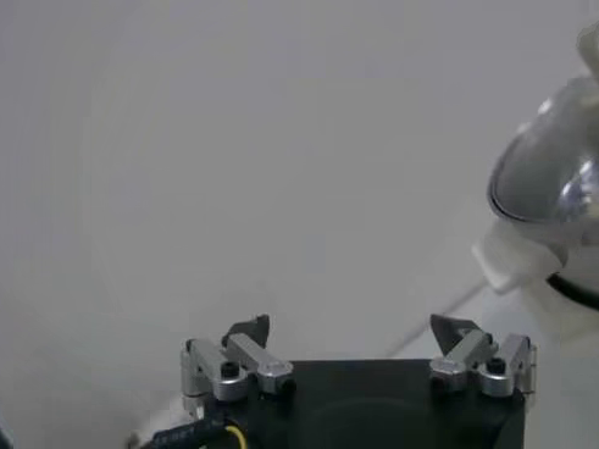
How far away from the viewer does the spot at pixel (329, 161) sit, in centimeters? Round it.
61 cm

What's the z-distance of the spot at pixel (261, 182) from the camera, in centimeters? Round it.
62 cm

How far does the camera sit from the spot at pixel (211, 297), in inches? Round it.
27 in

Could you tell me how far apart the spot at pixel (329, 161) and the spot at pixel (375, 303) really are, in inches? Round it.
10 in

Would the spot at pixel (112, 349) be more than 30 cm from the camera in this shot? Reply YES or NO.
YES

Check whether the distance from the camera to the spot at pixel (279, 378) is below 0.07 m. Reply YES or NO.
NO

